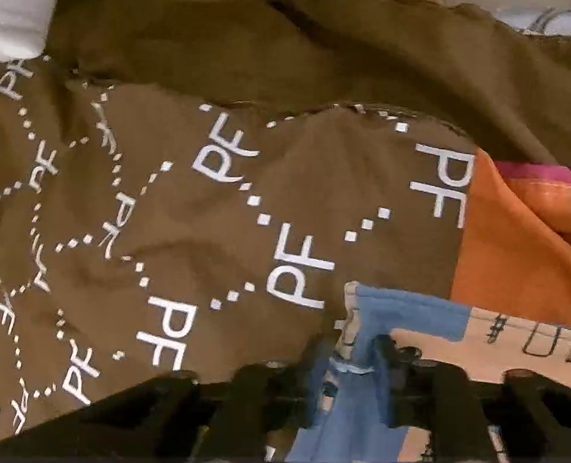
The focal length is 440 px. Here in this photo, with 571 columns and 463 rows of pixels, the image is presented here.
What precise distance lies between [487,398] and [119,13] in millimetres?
293

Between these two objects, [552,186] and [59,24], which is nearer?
[552,186]

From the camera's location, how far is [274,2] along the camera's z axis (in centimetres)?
27.2

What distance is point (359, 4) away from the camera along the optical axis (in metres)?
0.227

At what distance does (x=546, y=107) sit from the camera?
16.4cm

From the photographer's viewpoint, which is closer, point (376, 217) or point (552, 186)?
point (552, 186)

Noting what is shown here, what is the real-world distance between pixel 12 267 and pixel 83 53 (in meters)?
0.148

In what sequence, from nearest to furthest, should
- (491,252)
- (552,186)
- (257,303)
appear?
(552,186) → (491,252) → (257,303)

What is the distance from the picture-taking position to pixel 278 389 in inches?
3.67

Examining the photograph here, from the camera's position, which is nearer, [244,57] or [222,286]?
[222,286]

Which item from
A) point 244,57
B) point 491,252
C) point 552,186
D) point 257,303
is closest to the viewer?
point 552,186

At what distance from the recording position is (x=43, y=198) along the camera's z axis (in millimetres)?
248

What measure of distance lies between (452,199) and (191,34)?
18.7cm

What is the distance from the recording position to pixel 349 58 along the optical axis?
0.234 metres

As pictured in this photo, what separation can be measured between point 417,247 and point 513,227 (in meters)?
0.041

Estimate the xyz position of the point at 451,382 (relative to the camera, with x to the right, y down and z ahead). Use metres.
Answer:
(0.034, 0.032, 0.083)

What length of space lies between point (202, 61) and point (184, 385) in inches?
8.00

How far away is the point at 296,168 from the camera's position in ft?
0.600

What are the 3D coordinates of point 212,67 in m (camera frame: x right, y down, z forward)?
(-0.044, -0.095, 0.240)

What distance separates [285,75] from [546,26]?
0.547 ft

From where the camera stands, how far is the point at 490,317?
136 millimetres

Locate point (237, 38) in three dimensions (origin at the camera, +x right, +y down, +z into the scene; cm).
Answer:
(-3.2, -11.8, 24.9)

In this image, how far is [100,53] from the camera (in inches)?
9.78
